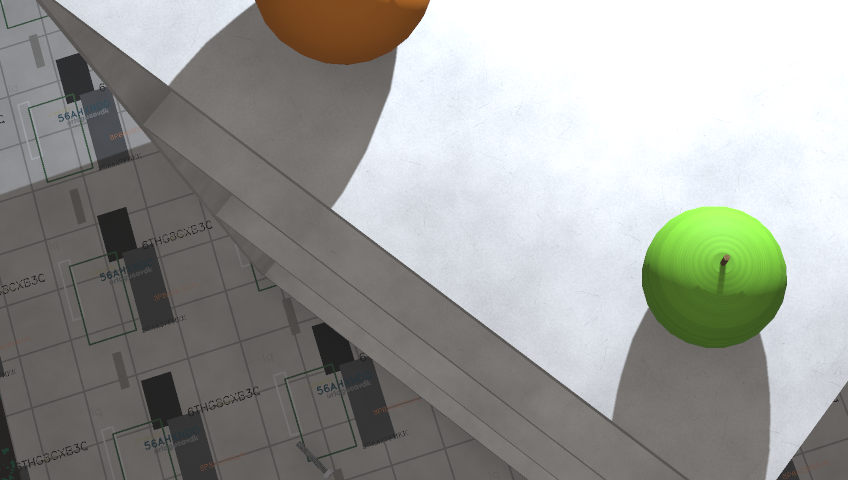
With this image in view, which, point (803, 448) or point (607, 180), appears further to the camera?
point (803, 448)

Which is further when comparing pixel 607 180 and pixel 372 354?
pixel 372 354

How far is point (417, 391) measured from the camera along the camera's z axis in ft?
4.483

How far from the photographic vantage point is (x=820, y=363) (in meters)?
0.637

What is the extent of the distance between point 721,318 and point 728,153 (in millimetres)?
99

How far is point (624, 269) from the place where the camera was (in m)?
0.652

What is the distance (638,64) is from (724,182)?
2.71 inches

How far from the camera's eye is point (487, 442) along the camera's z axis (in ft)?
4.435

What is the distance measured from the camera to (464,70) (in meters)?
0.678

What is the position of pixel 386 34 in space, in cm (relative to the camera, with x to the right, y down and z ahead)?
(-1.6, -9.0, 63.3)

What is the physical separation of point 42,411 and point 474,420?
1.372 feet

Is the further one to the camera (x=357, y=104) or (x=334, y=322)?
(x=334, y=322)

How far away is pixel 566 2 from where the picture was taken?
0.683 metres

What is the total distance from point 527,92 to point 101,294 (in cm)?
83.6

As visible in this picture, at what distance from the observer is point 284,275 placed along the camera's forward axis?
1.400 meters

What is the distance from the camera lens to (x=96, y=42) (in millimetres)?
810

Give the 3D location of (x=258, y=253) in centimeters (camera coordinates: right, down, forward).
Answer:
(-15.4, 1.3, 133.7)
